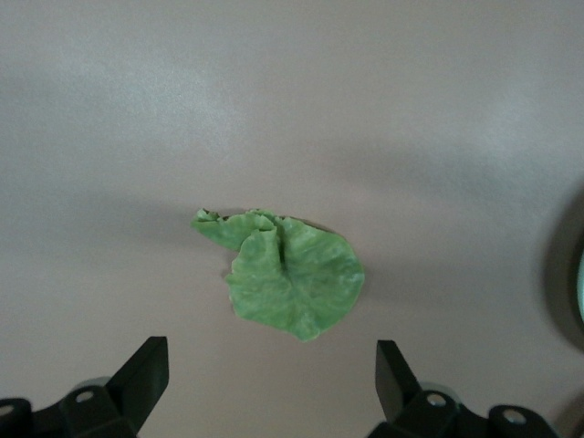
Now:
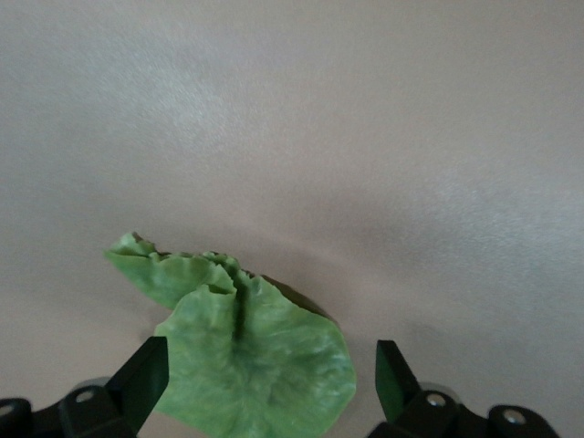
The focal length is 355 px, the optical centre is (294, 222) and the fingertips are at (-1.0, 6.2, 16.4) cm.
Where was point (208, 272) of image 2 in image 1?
[256, 221]
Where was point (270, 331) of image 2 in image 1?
[302, 249]
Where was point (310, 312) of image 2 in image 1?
[325, 232]
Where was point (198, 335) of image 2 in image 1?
[259, 260]
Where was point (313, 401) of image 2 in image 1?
[339, 287]
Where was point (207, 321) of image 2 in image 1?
[263, 250]
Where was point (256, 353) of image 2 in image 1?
[297, 266]
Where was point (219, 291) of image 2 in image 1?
[266, 230]
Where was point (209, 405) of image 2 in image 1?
[274, 305]
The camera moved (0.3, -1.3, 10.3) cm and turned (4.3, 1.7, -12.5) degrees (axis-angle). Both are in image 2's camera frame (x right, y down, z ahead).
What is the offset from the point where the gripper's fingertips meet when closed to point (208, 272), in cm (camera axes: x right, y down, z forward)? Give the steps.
In image 1: (256, 221)
Lens distortion: small
Corrected for the turn = (256, 221) rotated by (-4.3, -1.7, 12.5) degrees = (244, 238)
Shift in x = 244 − 208 = 36 px
Pixels from centre = 244 − 294 = -50 px
Depth = (focal length × move right − pixels from centre × move ahead) / shift = (355 × 0.3 − (-50) × 10.3) / 36 = (106.5 − (-515)) / 36 = 621.5 / 36 = 17.3 cm
Right of the camera = (x − centre x) × depth / focal length = (208 − 294) × 17.3 / 355 = -4.2 cm
Down from the camera = (y − centre y) × depth / focal length = (272 − 222) × 17.3 / 355 = 2.4 cm
Offset = (right, down, depth) − fingertips = (-4.2, 2.4, 17.3) − (-1.0, 6.2, 16.4) = (-3.2, -3.8, 0.9) cm
Would closing now pinch that exact spot? no
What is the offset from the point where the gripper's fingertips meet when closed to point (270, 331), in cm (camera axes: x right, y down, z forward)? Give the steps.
In image 1: (302, 249)
Lens distortion: small
Corrected for the turn = (302, 249) rotated by (-4.3, -1.7, 12.5) degrees = (283, 276)
Shift in y = 276 − 331 = -55 px
Pixels from centre = 276 − 222 = 54 px
Depth = (focal length × move down − pixels from centre × move ahead) / shift = (355 × (-1.3) − 54 × 10.3) / (-55) = (-461.5 − 556.2) / (-55) = -1017.7 / (-55) = 18.5 cm
Right of the camera = (x − centre x) × depth / focal length = (270 − 294) × 18.5 / 355 = -1.3 cm
Down from the camera = (y − centre y) × depth / focal length = (331 − 222) × 18.5 / 355 = 5.7 cm
Offset = (right, down, depth) − fingertips = (-1.3, 5.7, 18.5) − (-1.0, 6.2, 16.4) = (-0.3, -0.5, 2.1) cm
Would closing now pinch that exact spot? no
